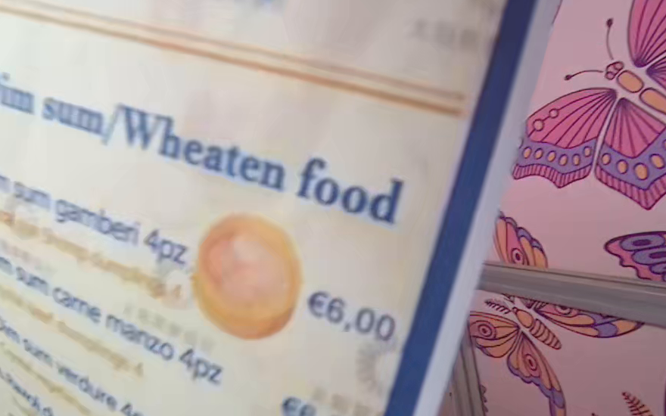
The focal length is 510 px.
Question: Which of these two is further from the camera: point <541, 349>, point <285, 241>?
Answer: For point <541, 349> versus point <285, 241>, the deeper object is point <541, 349>.

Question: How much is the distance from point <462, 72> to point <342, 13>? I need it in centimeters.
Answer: From point <462, 72> to point <342, 13> it is 1.4 centimeters.

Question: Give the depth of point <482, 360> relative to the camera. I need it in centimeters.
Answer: Point <482, 360> is at a depth of 82.2 centimeters.

